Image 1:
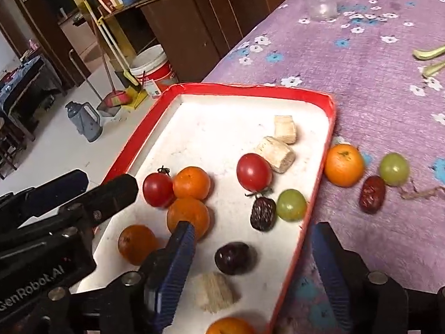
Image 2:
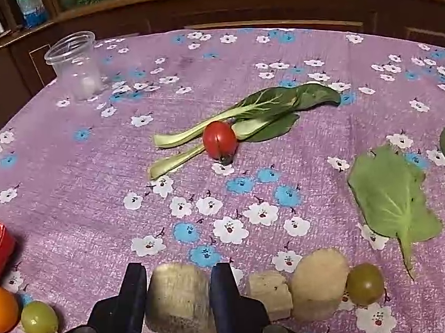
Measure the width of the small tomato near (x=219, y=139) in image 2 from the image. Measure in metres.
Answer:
~0.033 m
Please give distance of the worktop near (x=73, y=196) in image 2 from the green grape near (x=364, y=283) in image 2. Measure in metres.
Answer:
~0.254 m
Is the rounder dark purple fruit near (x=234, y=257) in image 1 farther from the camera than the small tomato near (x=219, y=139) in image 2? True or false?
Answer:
False
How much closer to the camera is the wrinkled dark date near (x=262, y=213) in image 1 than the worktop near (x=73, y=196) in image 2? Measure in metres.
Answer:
0.096 m
